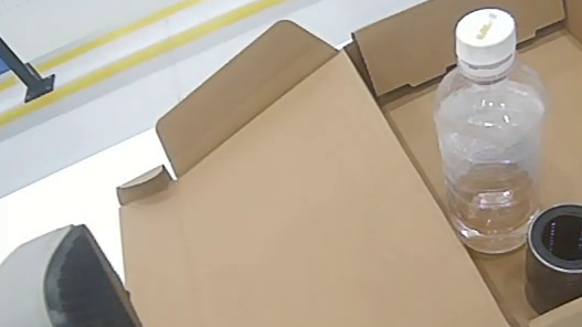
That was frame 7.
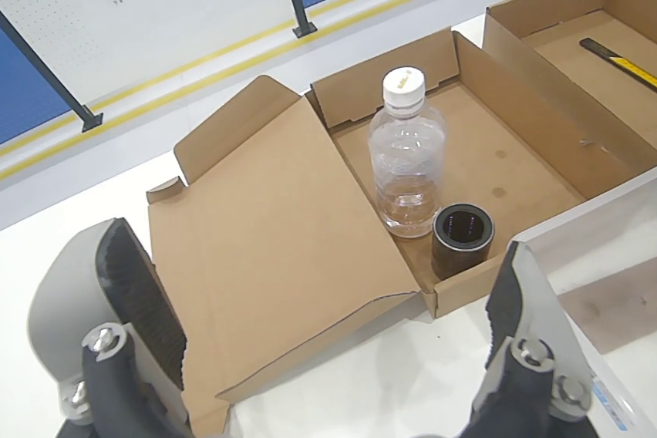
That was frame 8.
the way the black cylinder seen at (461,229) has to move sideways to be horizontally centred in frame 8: left.
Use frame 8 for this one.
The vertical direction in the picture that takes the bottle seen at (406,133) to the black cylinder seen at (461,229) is down.
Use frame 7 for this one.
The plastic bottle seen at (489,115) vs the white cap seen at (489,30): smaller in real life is the white cap.
